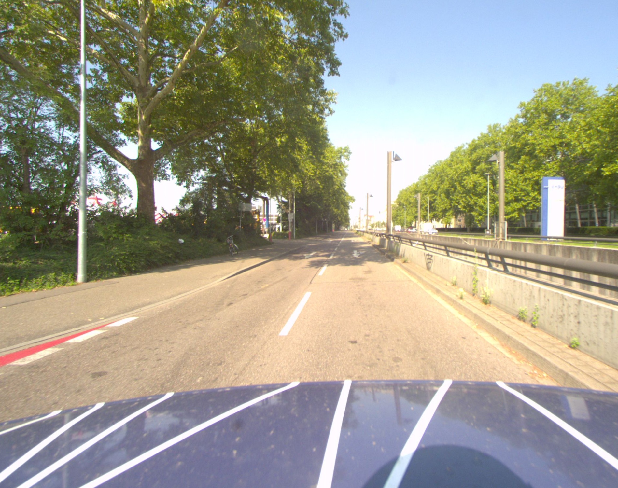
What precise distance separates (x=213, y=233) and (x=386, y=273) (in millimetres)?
11030

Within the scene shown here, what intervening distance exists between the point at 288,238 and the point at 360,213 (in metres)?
38.0

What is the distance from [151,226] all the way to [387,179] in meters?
13.9

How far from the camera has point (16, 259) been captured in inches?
351

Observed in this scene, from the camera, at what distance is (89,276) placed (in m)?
9.49

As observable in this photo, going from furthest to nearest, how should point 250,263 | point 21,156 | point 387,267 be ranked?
point 250,263 > point 387,267 > point 21,156

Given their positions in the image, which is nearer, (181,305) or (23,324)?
(23,324)

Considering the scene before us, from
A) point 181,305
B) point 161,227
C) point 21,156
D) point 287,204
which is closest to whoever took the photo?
point 181,305

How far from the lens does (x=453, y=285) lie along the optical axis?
663 centimetres

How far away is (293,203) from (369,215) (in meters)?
11.3

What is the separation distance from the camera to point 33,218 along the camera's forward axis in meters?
10.5

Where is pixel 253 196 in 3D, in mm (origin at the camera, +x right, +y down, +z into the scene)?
(-4134, -3807, 24176)

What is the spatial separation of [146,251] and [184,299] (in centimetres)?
410

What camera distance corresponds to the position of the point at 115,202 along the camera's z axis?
11.7 metres

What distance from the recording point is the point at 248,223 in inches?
922

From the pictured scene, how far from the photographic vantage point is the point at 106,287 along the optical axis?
9.17 meters

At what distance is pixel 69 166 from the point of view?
1013 cm

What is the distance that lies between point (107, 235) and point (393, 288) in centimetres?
928

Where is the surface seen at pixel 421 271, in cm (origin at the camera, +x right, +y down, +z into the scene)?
(393, 94, 978)

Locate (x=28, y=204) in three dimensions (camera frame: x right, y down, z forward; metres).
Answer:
(-7.62, -1.11, 9.33)

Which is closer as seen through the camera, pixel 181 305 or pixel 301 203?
pixel 181 305

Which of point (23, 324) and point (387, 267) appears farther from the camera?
point (387, 267)

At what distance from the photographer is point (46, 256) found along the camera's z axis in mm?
9817
